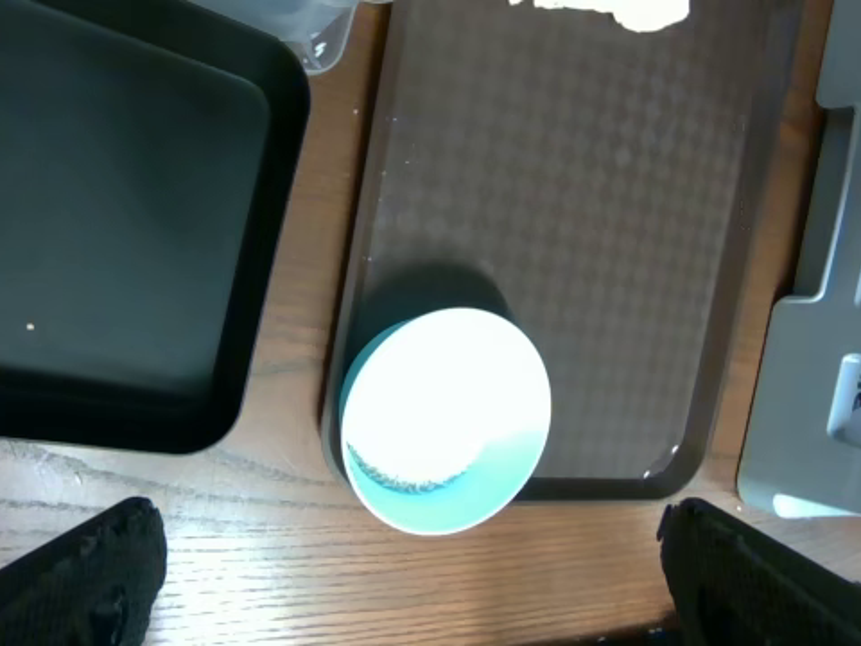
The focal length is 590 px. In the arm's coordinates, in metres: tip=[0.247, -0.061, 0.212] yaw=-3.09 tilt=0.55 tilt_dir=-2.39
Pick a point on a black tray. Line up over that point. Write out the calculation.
Black tray: at (70, 131)
Going straight down, the gripper lands at: (226, 345)
Gap right in the picture: about -0.063 m
Gap up in the picture: about 0.096 m
Picture right, in the arm's axes = (cos(yaw), sin(yaw)) = (cos(-3.09), sin(-3.09)) = (-0.999, -0.052)
Picture up, in the arm's axes = (-sin(yaw), cos(yaw)) = (0.052, -0.999)
Move = gap right * picture right + gap up * picture up = -0.063 * (-0.999, -0.052) + 0.096 * (0.052, -0.999) = (0.068, -0.093) m
Target = tip + move = (0.247, -0.061) + (0.068, -0.093) = (0.315, -0.154) m
Length of the move = sqrt(0.068^2 + (-0.093)^2) = 0.115 m
Lined up before moving (within 0.02 m)? 0.115 >= 0.02, so no
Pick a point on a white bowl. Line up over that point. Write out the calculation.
White bowl: at (445, 397)
Going straight down, the gripper lands at: (226, 345)
Gap right in the picture: about 0.119 m
Gap up in the picture: about -0.035 m
Picture right, in the arm's axes = (cos(yaw), sin(yaw)) = (cos(-3.09), sin(-3.09)) = (-0.999, -0.052)
Picture up, in the arm's axes = (-sin(yaw), cos(yaw)) = (0.052, -0.999)
Move = gap right * picture right + gap up * picture up = 0.119 * (-0.999, -0.052) + (-0.035) * (0.052, -0.999) = (-0.121, 0.029) m
Target = tip + move = (0.247, -0.061) + (-0.121, 0.029) = (0.126, -0.032) m
Length of the move = sqrt((-0.121)^2 + 0.029^2) = 0.124 m
Lined up before moving (within 0.02 m)? 0.124 >= 0.02, so no
